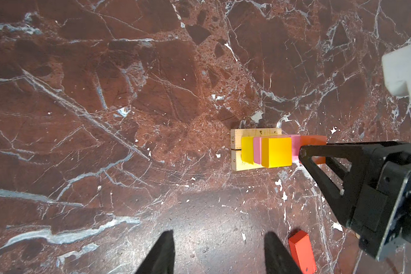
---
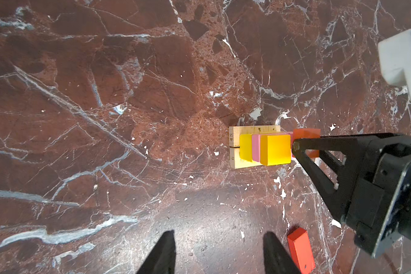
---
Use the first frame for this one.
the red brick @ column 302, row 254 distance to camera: 0.311 m
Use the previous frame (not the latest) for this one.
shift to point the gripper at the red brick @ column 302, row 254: Right 0.123 m; down 0.212 m
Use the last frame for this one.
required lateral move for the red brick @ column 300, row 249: Right
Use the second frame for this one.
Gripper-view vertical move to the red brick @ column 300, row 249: Down
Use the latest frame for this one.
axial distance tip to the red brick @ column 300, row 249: 0.138 m
